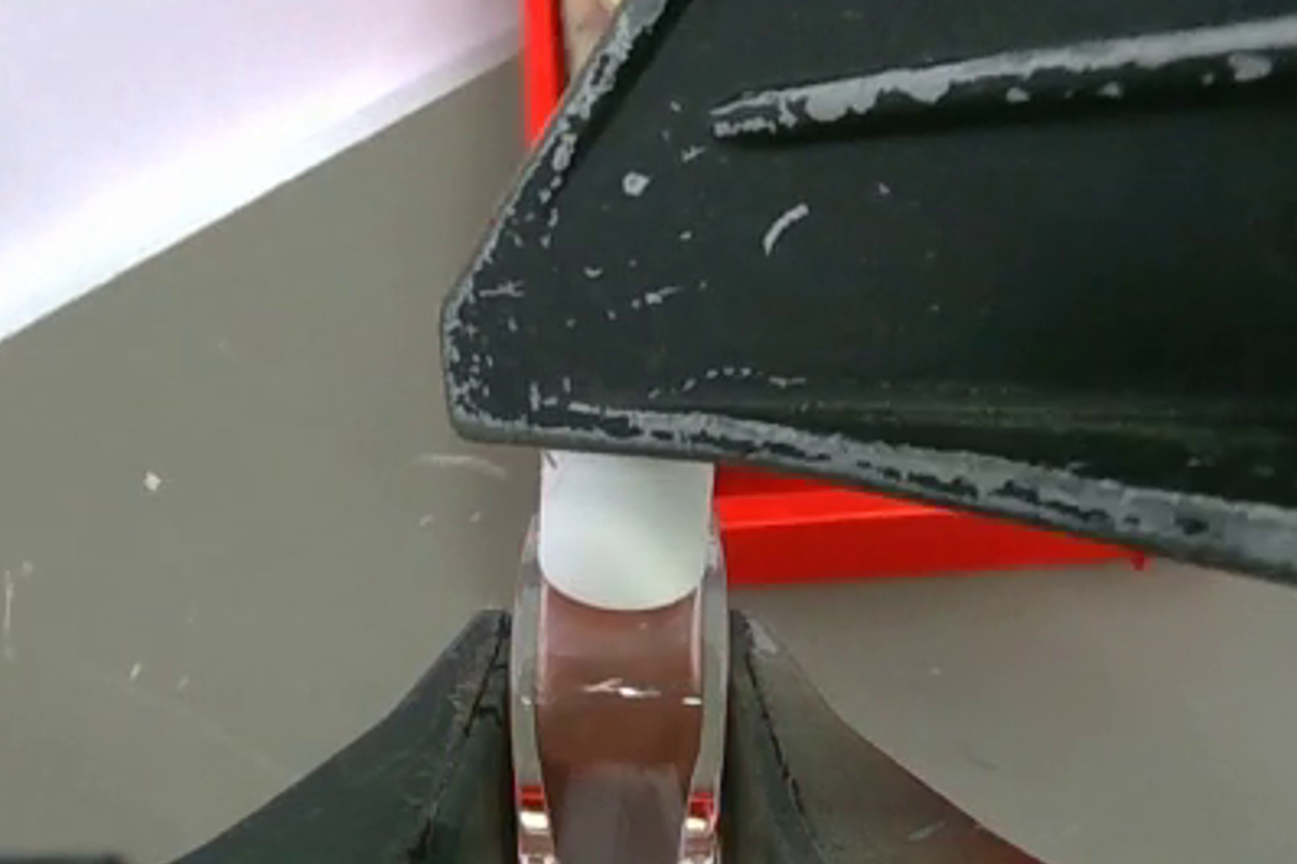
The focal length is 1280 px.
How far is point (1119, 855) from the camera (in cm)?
45.6
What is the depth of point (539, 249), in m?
0.102
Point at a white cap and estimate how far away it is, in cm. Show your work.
Position in the image: (620, 520)
Edges: (539, 531), (708, 531)
Size in pixels = 708 - 539 = 169 px
True size ≈ 1.6 cm
Distance = focal length * true size / size in pixels = 1280 * 1.6 / 169 = 12.1 cm
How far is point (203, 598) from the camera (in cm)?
52.3
